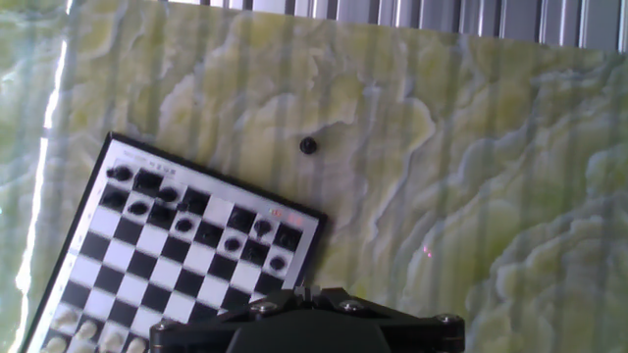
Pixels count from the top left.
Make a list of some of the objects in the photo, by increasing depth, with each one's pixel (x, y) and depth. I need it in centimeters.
white chess piece: [87, 329]; 37.6 cm
white chess piece: [69, 317]; 37.6 cm
black chess piece: [120, 173]; 37.6 cm
black chess piece: [138, 208]; 37.8 cm
black chess piece: [115, 199]; 37.9 cm
black chess piece: [167, 194]; 37.9 cm
black chess piece: [144, 179]; 37.9 cm
black chess piece: [183, 226]; 37.9 cm
black chess piece: [159, 214]; 38.0 cm
black and white chessboard: [154, 235]; 38.0 cm
black chess piece: [232, 244]; 38.1 cm
black chess piece: [251, 255]; 38.1 cm
black chess piece: [261, 227]; 38.2 cm
black chess piece: [278, 264]; 38.2 cm
black chess piece: [308, 145]; 39.5 cm

